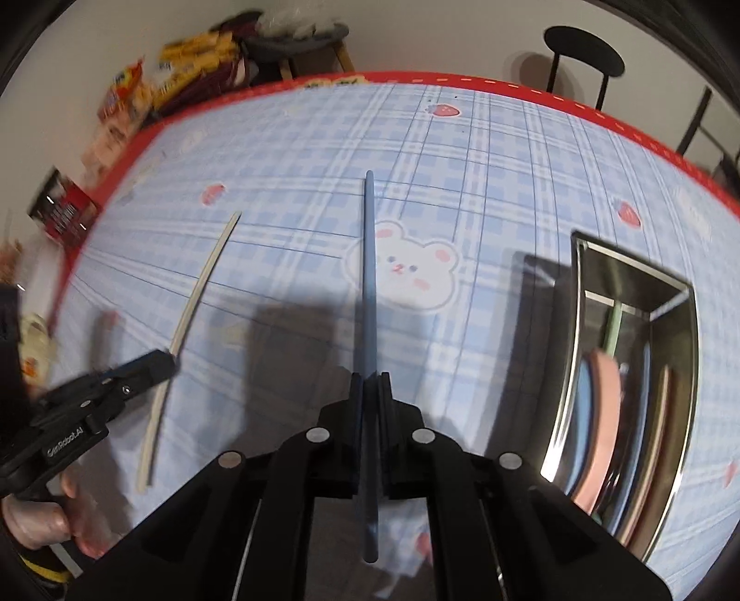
<question>i need the depth for the beige chopstick at x=199, y=286
A) 7.2 inches
B) 11.3 inches
C) 4.6 inches</question>
<answer>A</answer>
<question>checking depth order, the blue chopstick at x=370, y=254 or the spot at pixel x=276, y=117 nearer the camera?
A) the blue chopstick at x=370, y=254
B) the spot at pixel x=276, y=117</question>
<answer>A</answer>
<question>Quick one: depth of the spot at pixel x=497, y=397?
A) 4.9 inches
B) 9.7 inches</question>
<answer>A</answer>
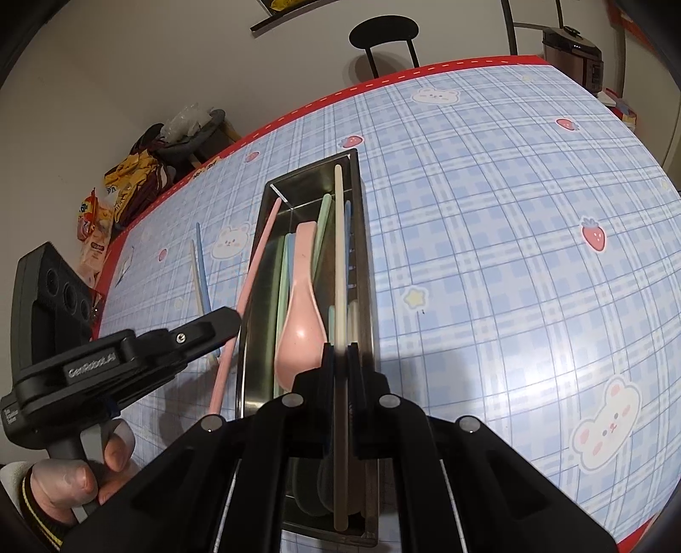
<question>i need the depth for the blue plaid cloth at x=489, y=255
A) 6.5 inches
B) 3.0 inches</question>
<answer>A</answer>
<question>checking depth order, the spot at pixel x=359, y=480 or the spot at pixel x=308, y=230 nearer the camera?
A) the spot at pixel x=359, y=480
B) the spot at pixel x=308, y=230</question>
<answer>A</answer>
<question>Quick one: depth of the spot at pixel x=184, y=192?
A) 4.0 inches
B) 17.5 inches
C) 36.5 inches
D) 8.4 inches</question>
<answer>B</answer>
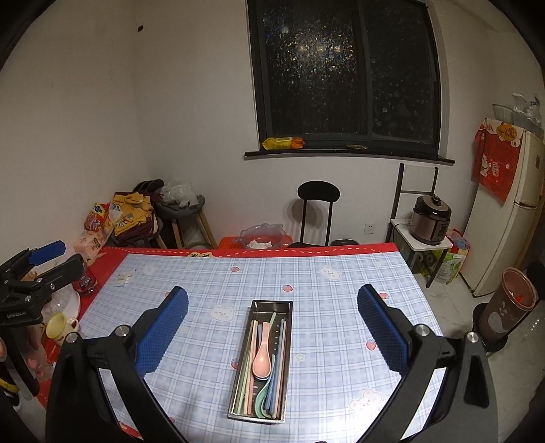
<question>i need the depth for the spot at pixel x=280, y=298
A) 21.0 inches
B) 5.7 inches
C) 40.1 inches
D) 11.0 inches</question>
<answer>A</answer>
<question>checking depth order, the spot at pixel x=302, y=251 or the table at x=341, y=290 nearer the camera?
A) the spot at pixel x=302, y=251
B) the table at x=341, y=290</question>
<answer>B</answer>
<question>Quick one: depth of the metal tray at x=238, y=392?
A) 47.5 inches
B) 11.9 inches
C) 6.0 inches
D) 23.8 inches</question>
<answer>B</answer>
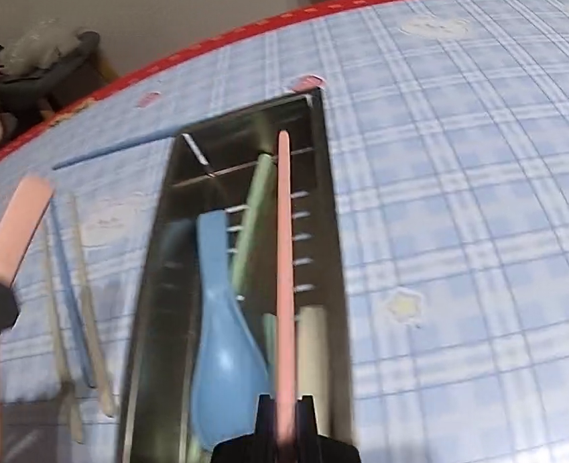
<question>i need the depth for the checked tablecloth at x=519, y=256
A) 1.6 inches
B) 7.0 inches
C) 4.3 inches
D) 2.6 inches</question>
<answer>B</answer>
<question>Quick one: depth of the steel tray at x=151, y=284?
A) 12.0 inches
B) 7.4 inches</question>
<answer>B</answer>
